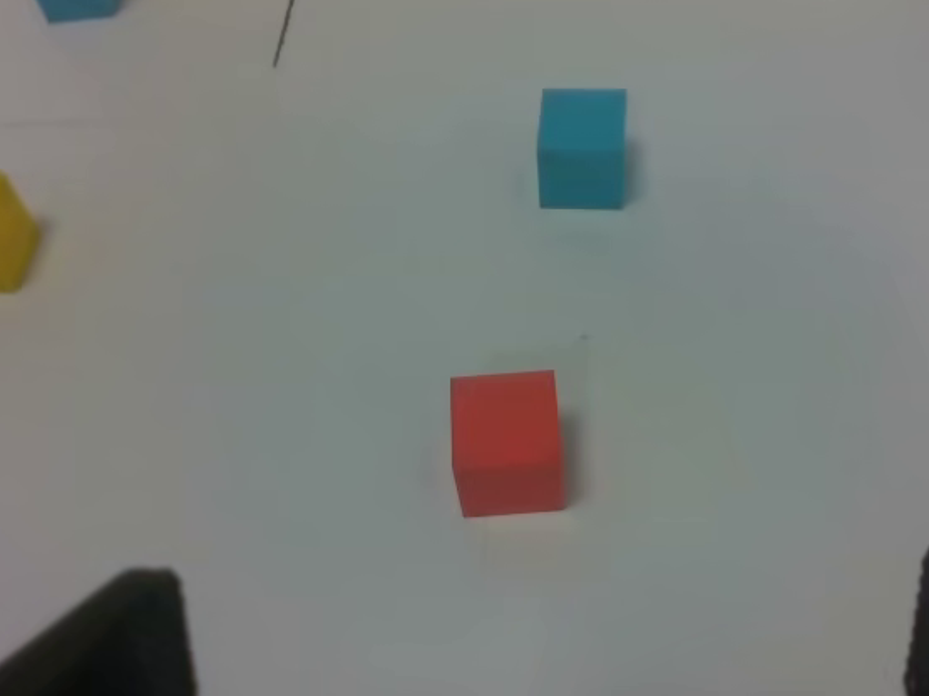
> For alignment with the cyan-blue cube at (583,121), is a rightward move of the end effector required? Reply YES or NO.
YES
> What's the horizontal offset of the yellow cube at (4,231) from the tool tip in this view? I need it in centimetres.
It comes to 23.7 cm to the left.
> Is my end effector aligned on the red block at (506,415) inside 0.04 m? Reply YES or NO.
NO
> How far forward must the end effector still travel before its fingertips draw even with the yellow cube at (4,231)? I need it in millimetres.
368 mm along the approach axis.
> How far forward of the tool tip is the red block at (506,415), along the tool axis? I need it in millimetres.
237 mm forward.
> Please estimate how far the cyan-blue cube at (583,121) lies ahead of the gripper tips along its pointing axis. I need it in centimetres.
37.5 cm in the pointing direction.
